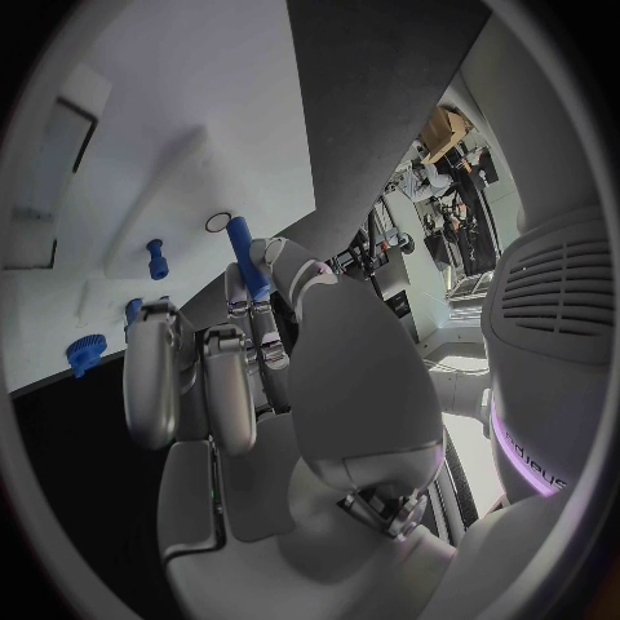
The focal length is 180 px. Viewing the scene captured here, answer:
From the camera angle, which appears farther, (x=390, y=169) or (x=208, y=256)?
(x=390, y=169)

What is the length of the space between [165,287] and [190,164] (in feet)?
0.435

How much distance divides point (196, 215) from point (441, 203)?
3.442 metres

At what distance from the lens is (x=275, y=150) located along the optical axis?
96 millimetres

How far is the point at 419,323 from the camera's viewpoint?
293.6 cm

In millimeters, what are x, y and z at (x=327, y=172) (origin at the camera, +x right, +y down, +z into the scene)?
(22, -114, 159)

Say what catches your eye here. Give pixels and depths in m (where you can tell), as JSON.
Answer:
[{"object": "slim blue peg", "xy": [247, 256]}, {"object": "short pin", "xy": [155, 256], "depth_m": 0.089}]

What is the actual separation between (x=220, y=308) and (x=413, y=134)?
45.9 cm

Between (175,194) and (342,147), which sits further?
(342,147)

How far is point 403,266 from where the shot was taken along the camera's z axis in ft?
4.696

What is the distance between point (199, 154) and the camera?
65 mm

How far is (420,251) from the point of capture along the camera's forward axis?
2704 mm

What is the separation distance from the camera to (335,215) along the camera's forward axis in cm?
28.2

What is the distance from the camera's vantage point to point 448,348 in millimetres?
2382

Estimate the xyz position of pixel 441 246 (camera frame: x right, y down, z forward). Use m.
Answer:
(2.453, -0.923, 2.511)

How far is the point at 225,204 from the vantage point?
0.110m

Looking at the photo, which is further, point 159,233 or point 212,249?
point 212,249

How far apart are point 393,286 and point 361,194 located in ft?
4.879
